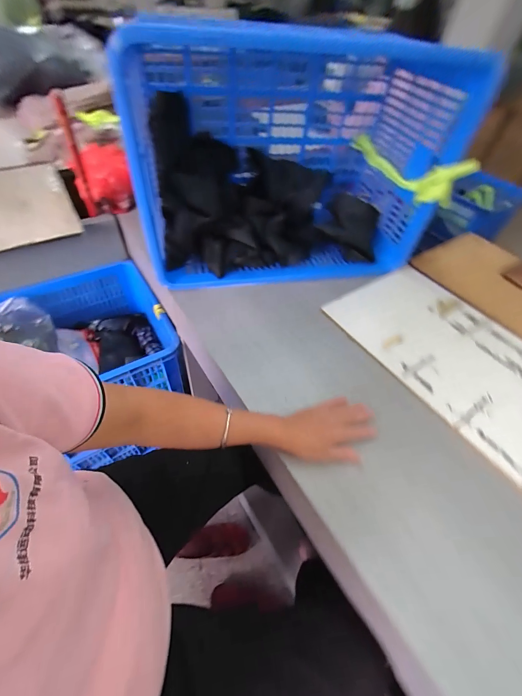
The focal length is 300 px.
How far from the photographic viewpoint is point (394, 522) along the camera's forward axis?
1.388ft

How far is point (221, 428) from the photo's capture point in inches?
16.41

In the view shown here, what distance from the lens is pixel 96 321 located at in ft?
3.19

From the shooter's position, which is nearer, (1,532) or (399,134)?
(1,532)

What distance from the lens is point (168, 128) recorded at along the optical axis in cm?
58.9

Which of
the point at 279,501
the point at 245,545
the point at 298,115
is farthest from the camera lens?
the point at 245,545

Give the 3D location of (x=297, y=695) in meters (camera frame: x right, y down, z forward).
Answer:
(0.042, 0.413, 0.362)

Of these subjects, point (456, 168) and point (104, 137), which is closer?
point (456, 168)

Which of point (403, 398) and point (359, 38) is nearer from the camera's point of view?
point (403, 398)

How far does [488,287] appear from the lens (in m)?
0.75

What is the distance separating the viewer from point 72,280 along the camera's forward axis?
85.4 cm

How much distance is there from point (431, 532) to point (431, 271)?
607 mm

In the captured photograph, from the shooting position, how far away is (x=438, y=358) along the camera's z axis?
600 millimetres

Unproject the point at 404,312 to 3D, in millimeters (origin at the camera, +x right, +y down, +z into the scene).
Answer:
(317, -79, 664)

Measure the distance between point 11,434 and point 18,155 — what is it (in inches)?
53.54

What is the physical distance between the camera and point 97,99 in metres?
1.12

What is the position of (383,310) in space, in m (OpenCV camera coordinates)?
(0.271, -0.083, 0.660)

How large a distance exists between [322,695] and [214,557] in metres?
0.66

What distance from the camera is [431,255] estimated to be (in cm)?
78.7

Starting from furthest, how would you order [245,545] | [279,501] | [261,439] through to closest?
1. [245,545]
2. [279,501]
3. [261,439]

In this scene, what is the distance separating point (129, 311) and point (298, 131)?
0.73m

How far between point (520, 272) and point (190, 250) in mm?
837

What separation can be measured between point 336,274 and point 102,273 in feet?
2.24
